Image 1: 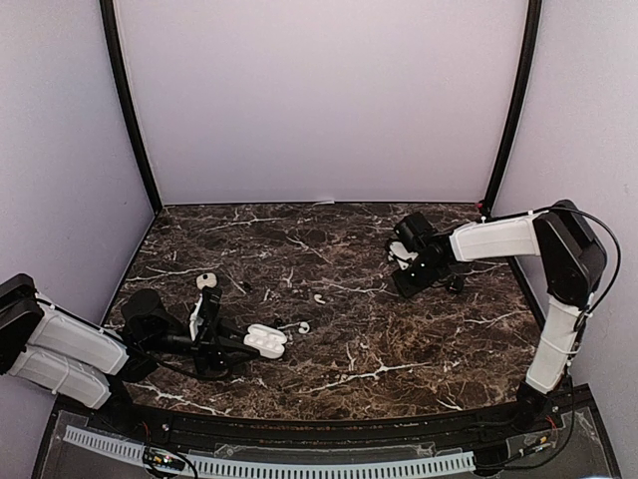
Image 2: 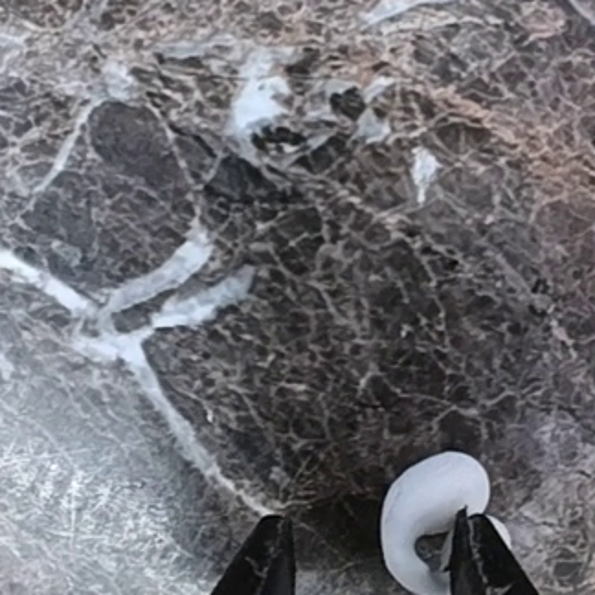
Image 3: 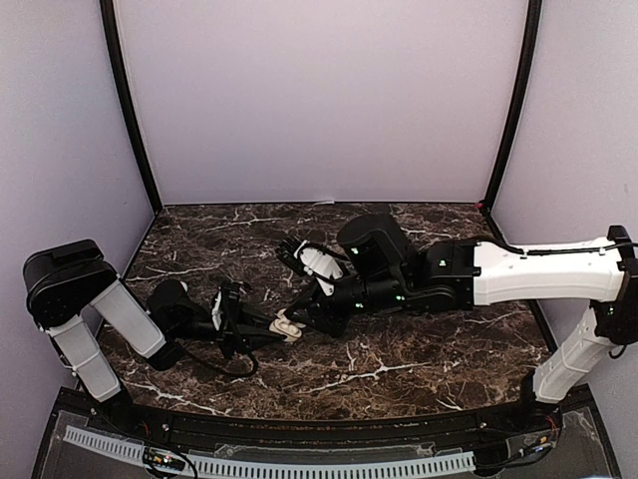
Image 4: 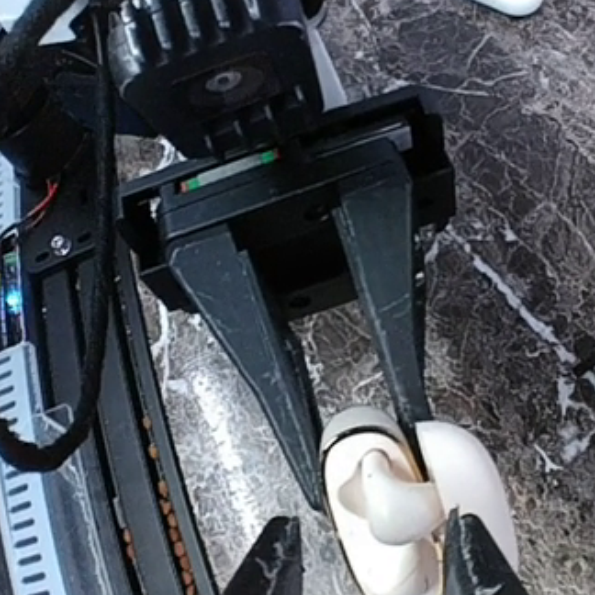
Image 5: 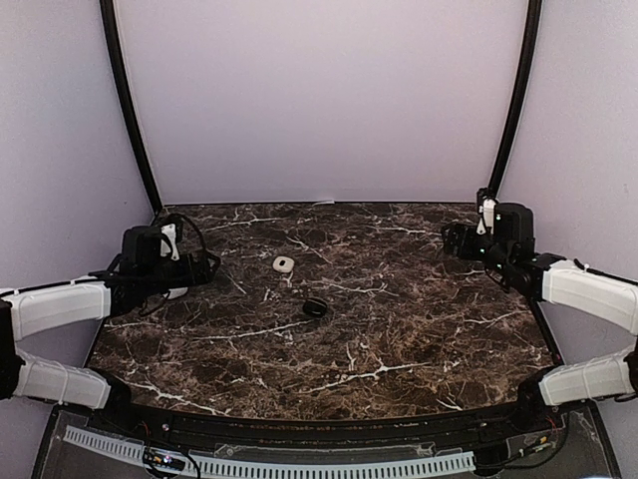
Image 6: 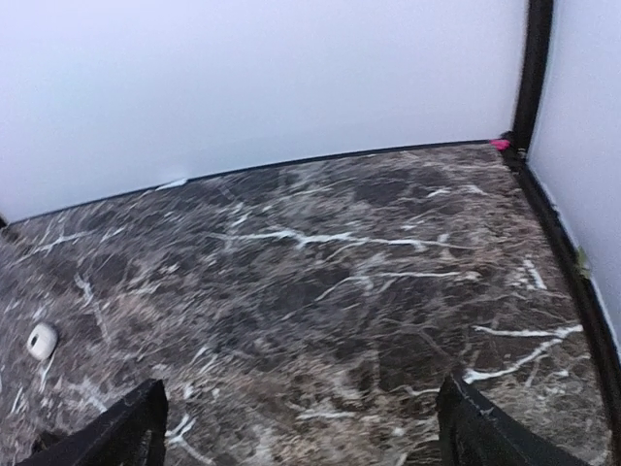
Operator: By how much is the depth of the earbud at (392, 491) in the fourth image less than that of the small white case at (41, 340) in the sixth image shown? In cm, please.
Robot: 20.9 cm
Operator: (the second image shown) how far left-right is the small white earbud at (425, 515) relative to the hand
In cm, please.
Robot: right: 0.9 cm
